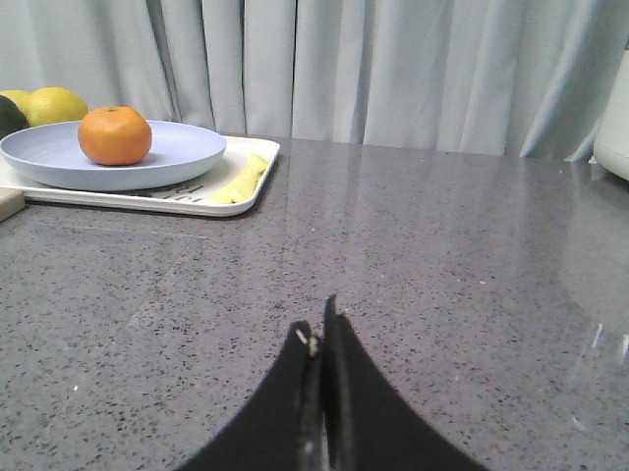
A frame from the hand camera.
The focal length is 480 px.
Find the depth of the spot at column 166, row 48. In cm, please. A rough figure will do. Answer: 74 centimeters
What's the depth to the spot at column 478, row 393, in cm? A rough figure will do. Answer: 25 centimeters
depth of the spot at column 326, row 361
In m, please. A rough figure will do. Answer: 0.09 meters
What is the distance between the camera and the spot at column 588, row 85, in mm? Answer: 689 millimeters
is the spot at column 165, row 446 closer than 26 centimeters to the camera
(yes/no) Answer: yes
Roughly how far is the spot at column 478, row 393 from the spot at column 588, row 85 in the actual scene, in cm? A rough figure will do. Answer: 61 centimeters
